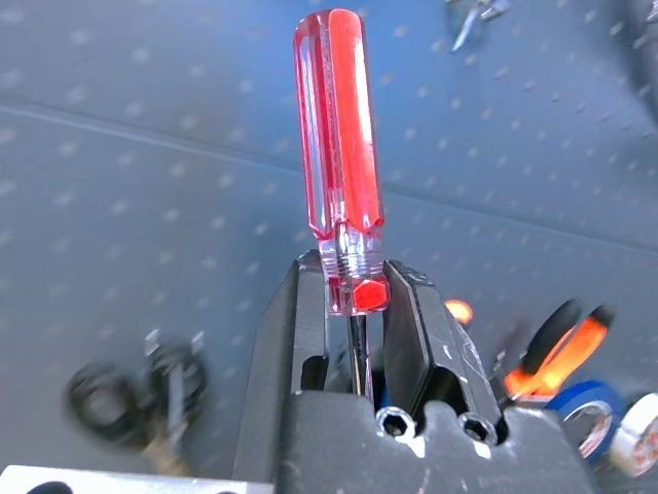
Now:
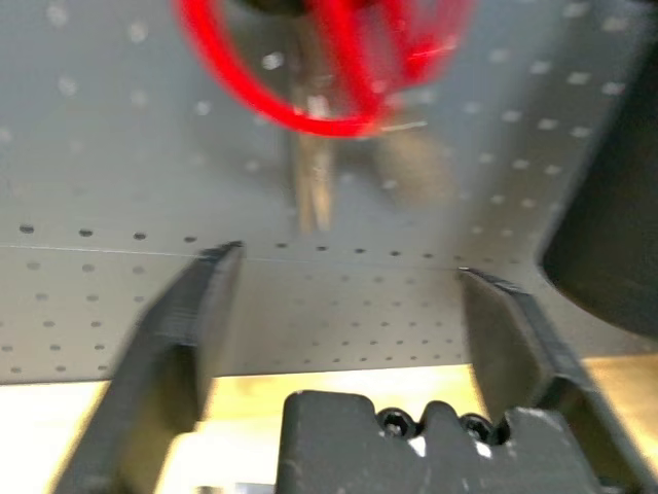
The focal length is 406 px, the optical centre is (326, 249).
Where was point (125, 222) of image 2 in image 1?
out of view
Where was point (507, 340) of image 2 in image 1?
on the gripper
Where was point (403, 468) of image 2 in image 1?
on the gripper
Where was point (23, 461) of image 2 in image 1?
out of view
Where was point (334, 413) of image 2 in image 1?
on the gripper
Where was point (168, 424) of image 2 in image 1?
on the gripper
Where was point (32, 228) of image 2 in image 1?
out of view
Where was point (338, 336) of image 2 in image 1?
out of view
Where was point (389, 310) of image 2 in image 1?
out of view
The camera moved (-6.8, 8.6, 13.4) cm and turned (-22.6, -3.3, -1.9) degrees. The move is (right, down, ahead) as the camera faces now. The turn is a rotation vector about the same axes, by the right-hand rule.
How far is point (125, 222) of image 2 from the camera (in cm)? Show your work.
Same point in image 1: out of view, so can't triangulate
Estimated depth: about 19.4 cm
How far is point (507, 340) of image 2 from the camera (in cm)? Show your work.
Same point in image 1: it moves with the camera, so can't triangulate
Estimated depth: about 9.5 cm
